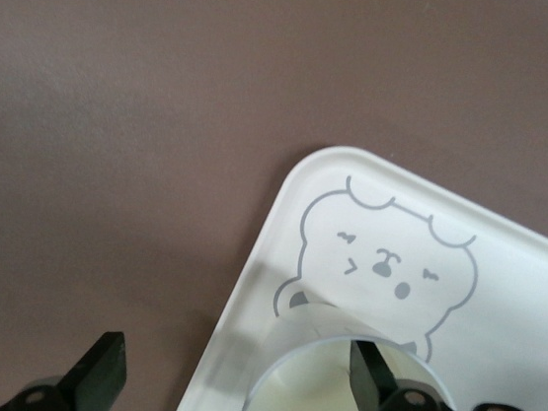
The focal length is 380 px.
From the tray at (525, 295) to the cup at (289, 343) it is 14 centimeters.
The tray at (525, 295) is at a depth of 21 centimeters.
The real-world distance between the spot at pixel (322, 55) and the spot at pixel (539, 109) is approximately 12 centimeters.
The nearer to the camera, of the cup at (289, 343) and the spot at pixel (512, 118), is the cup at (289, 343).
The z-distance from the camera to the spot at pixel (444, 259) is 21 centimeters.
Measured from the camera, the spot at pixel (140, 184) is 21 centimeters away.
In this image, the depth of the spot at pixel (401, 115) is roughly 21 centimeters.
